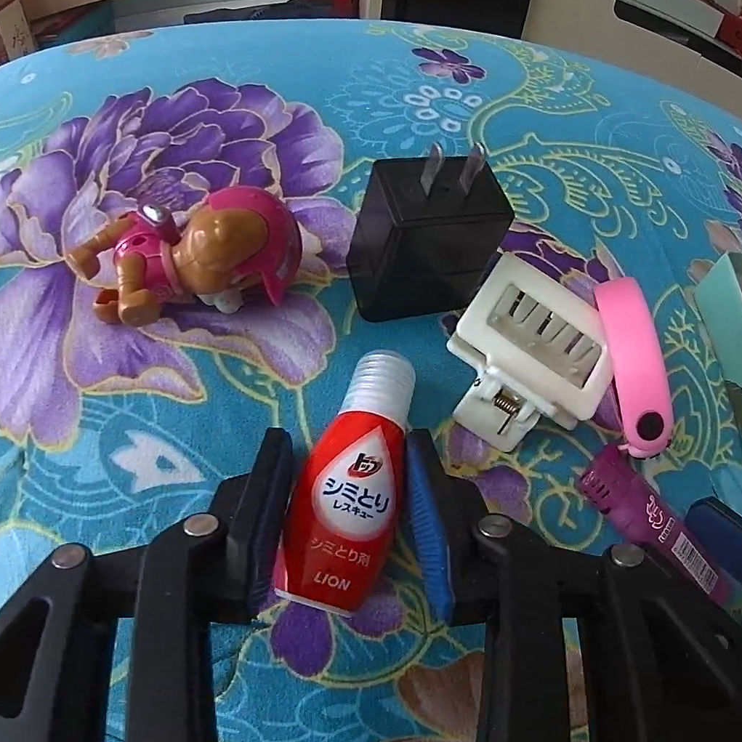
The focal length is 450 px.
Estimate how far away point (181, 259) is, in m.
0.131
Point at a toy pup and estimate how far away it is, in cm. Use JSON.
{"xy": [239, 240], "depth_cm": 12.4}
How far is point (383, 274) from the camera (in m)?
0.131
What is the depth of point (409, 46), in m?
0.251
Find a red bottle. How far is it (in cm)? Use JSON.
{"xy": [344, 509], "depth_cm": 10.0}
